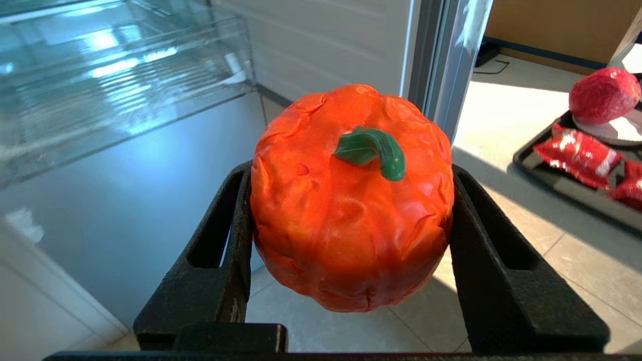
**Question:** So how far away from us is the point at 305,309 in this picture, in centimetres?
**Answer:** 119.9 cm.

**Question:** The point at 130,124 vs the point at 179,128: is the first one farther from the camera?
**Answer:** No.

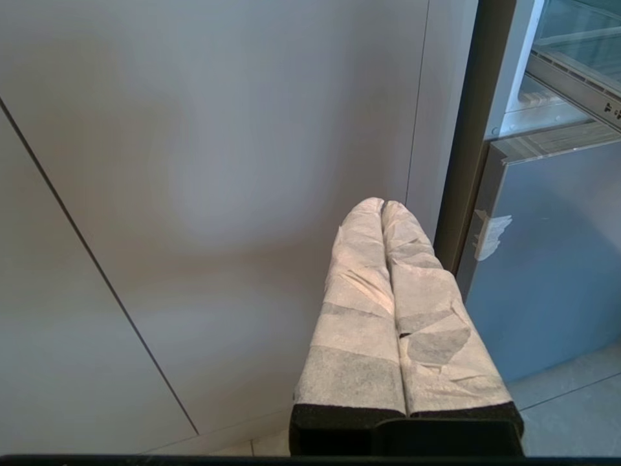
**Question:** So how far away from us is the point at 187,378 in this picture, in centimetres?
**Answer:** 80.8 cm.

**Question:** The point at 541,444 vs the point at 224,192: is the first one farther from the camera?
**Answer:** Yes.

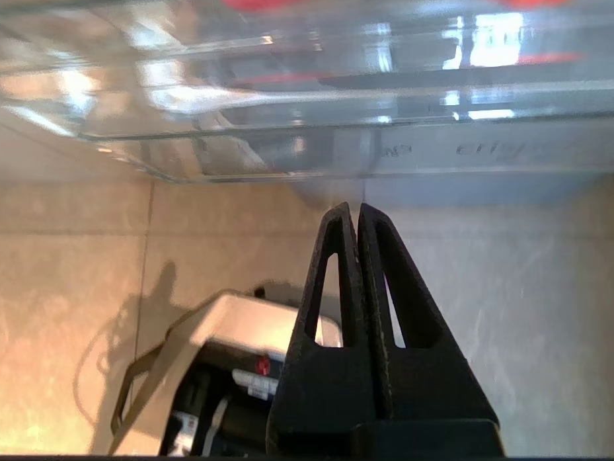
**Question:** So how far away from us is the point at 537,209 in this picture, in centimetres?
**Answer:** 103.0 cm.

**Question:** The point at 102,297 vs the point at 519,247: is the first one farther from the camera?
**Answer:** Yes.

